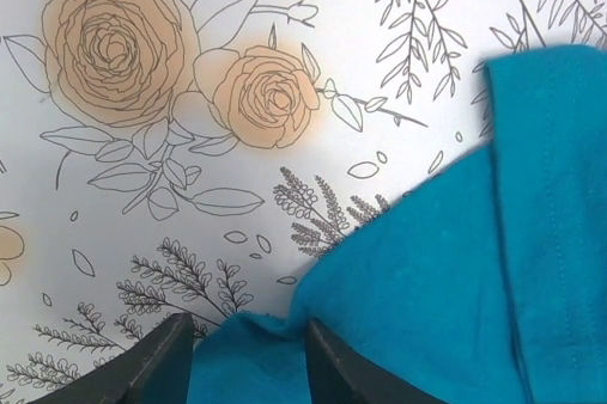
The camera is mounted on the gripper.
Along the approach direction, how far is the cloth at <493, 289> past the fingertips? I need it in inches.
0.4 in more.
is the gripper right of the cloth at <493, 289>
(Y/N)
N
